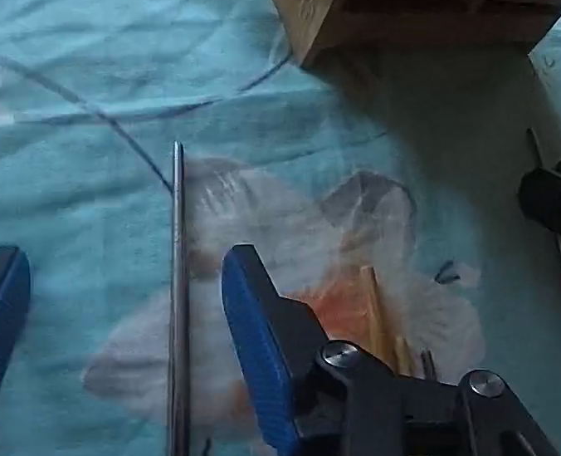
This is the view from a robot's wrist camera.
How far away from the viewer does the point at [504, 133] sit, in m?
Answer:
0.192 m
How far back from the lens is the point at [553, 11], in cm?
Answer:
19.6 cm
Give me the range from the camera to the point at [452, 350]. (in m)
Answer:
0.148 m
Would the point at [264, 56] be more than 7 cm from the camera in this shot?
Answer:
yes
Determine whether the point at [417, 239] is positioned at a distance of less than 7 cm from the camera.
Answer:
no
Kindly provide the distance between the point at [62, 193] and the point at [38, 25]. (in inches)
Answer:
2.4 in
